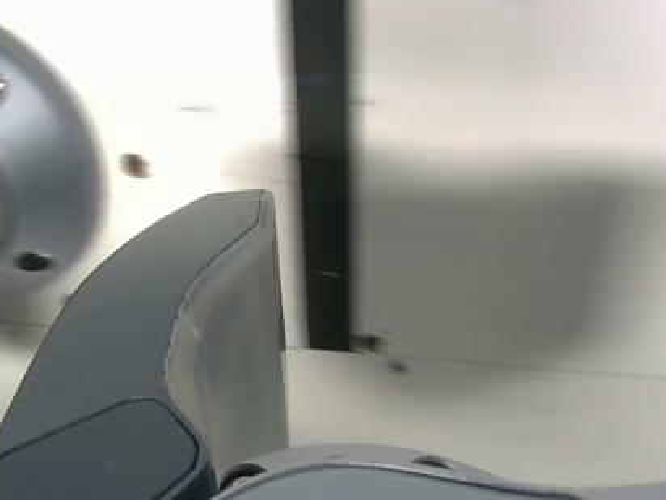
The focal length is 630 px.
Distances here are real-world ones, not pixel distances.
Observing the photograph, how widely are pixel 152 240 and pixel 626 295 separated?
0.540 ft

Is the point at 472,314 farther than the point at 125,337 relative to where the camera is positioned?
Yes

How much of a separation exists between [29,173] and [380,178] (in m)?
0.110

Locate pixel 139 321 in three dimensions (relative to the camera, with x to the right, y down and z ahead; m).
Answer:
(-0.026, 0.010, 0.084)

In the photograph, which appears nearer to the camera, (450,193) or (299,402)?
(450,193)

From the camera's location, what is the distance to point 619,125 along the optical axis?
181mm

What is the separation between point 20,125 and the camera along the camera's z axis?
18.3 centimetres

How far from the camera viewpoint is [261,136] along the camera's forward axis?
0.632 feet

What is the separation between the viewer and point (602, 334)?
219 millimetres

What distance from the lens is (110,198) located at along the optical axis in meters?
0.210

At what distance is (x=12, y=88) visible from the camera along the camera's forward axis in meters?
0.179

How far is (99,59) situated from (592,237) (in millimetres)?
159

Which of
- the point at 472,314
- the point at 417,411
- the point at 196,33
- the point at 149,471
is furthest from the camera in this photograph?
the point at 417,411

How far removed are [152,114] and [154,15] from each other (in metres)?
0.030

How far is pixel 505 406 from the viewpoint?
0.242 metres

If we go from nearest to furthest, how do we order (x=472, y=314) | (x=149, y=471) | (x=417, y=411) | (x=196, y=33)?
(x=149, y=471)
(x=196, y=33)
(x=472, y=314)
(x=417, y=411)

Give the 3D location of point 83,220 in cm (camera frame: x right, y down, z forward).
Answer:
(-8.4, -1.0, 20.5)

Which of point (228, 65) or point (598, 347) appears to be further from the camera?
point (598, 347)

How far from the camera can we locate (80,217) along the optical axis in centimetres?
20.4

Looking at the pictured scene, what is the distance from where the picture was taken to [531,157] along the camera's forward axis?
18.9 centimetres

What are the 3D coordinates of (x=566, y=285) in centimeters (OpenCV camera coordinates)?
(7.4, 1.1, 21.1)

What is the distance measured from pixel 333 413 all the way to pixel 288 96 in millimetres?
131

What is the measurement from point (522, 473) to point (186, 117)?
0.190 metres
